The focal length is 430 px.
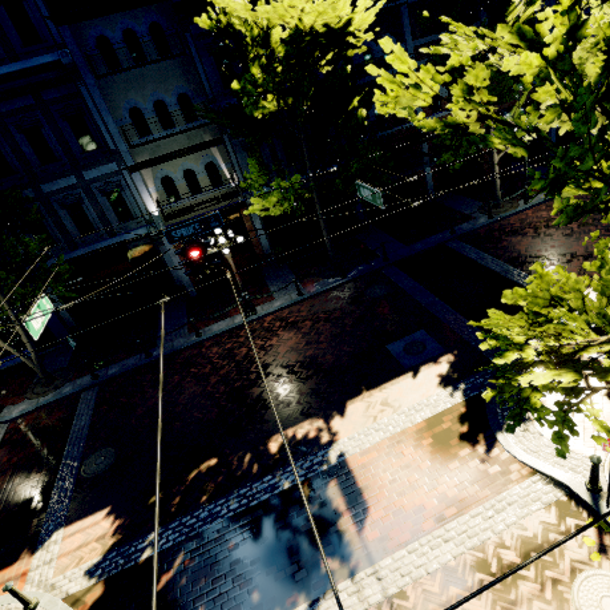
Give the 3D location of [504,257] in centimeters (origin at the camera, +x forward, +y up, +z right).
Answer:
(1573, 186, 772)

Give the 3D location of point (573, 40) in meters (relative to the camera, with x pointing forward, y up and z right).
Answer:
(3.94, 2.62, 2.66)

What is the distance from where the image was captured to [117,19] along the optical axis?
52.7ft

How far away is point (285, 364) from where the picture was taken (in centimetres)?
1416

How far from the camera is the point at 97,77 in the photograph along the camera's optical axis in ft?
51.1

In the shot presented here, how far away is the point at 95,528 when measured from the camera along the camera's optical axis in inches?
430

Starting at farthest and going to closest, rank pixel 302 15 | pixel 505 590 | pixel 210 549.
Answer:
pixel 302 15, pixel 210 549, pixel 505 590

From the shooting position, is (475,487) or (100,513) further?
(100,513)

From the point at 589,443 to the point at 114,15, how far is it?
20084 mm

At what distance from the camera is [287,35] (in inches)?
472

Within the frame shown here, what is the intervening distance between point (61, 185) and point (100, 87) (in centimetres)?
411

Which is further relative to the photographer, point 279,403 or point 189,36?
point 189,36

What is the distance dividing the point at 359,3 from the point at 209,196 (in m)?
10.6

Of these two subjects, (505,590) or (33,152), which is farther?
(33,152)

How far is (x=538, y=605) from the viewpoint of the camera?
6.63 meters

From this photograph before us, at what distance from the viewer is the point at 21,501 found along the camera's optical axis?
1251cm

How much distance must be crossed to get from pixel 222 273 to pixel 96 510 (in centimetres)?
1185

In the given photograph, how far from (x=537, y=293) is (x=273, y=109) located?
35.4 feet

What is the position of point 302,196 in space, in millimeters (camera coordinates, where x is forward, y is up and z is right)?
(15857, 4092, -38)

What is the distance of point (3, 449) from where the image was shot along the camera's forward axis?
14.9 m

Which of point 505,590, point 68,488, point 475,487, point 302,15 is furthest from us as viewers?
point 68,488

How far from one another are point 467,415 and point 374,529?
3.52 meters

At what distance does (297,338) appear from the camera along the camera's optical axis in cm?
1528
